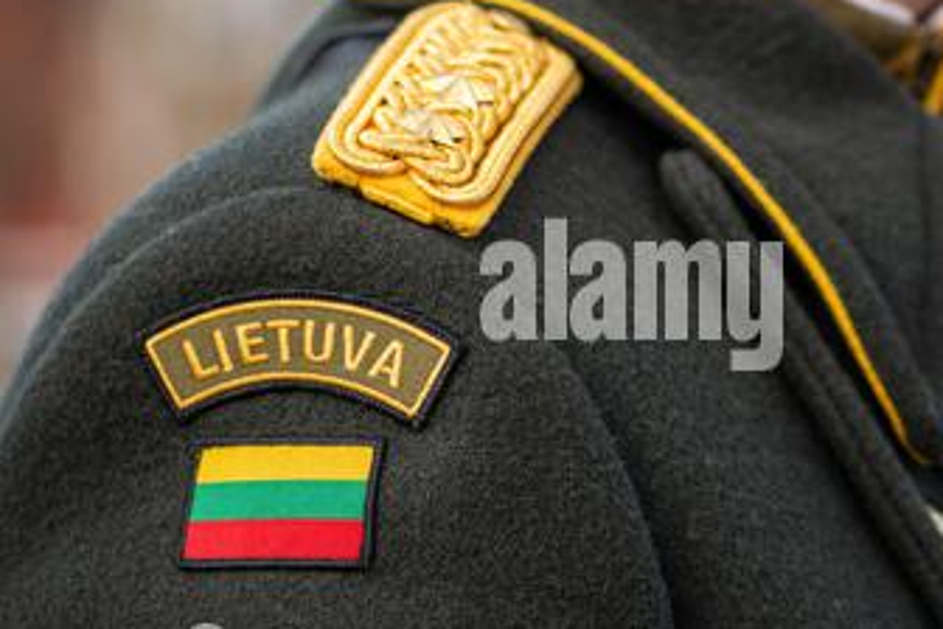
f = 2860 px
1. how wide the gold embroidered knot at x=447, y=113 is?
[A] 5.0 cm [B] 10.7 cm
A
2. how far the gold embroidered knot at x=447, y=113 from the lietuva patch at x=298, y=352
[A] 14.2 cm [B] 8.4 cm
B
3. Looking at this picture, how long is the lietuva patch at x=298, y=352?
[A] 53.1 cm [B] 7.6 cm [C] 27.8 cm [D] 14.6 cm
B
